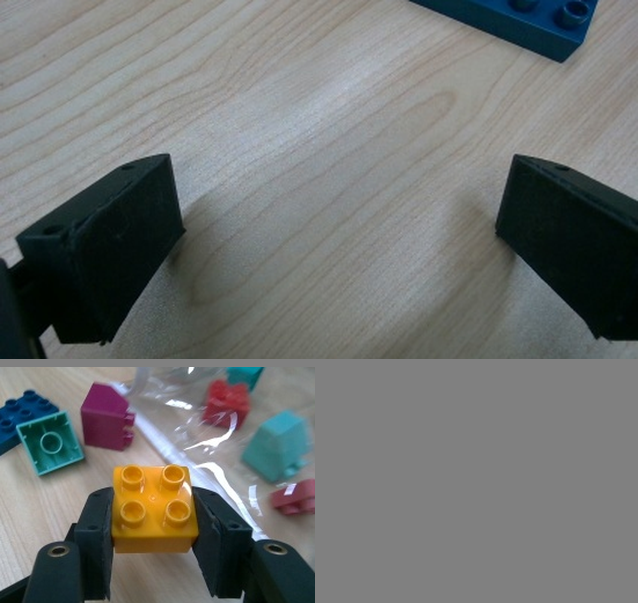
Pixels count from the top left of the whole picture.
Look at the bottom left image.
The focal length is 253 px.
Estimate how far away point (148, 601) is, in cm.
12.4
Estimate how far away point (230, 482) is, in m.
0.170
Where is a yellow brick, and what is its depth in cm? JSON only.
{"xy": [153, 508], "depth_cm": 9.4}
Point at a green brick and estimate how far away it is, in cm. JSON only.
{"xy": [50, 442], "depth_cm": 15.9}
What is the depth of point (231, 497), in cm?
16.2
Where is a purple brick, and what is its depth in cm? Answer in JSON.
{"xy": [104, 415], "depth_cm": 16.1}
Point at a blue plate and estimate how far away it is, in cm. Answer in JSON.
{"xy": [4, 422], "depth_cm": 17.3}
